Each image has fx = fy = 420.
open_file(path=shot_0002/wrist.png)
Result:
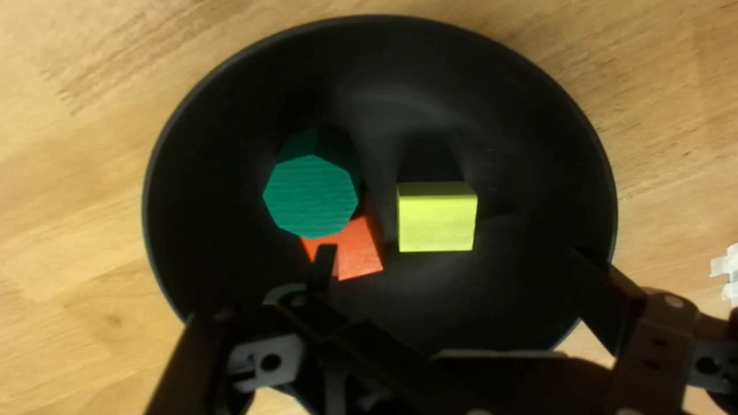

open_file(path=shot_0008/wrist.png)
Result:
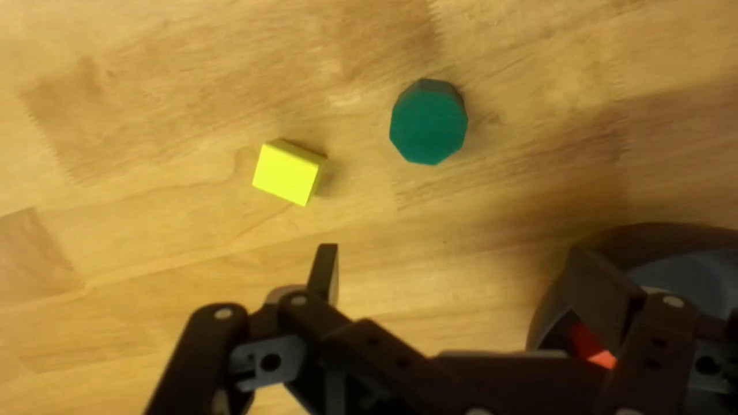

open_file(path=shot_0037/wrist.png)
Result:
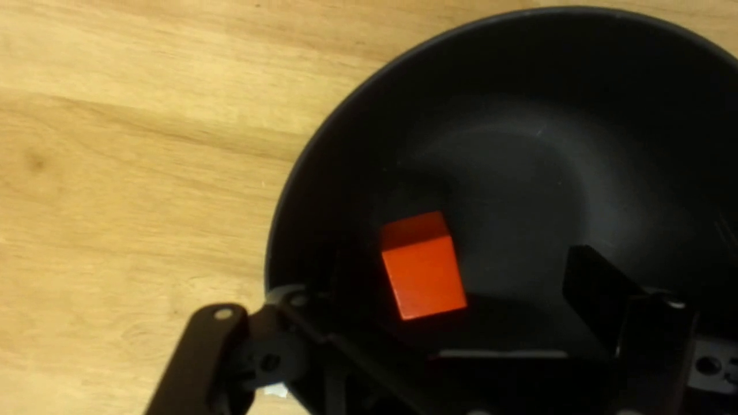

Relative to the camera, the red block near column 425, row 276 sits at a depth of 0.167 m.
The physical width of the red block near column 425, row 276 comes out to 0.028 m.
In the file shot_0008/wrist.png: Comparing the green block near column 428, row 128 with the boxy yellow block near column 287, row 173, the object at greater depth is the boxy yellow block.
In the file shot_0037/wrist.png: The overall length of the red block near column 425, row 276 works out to 0.043 m.
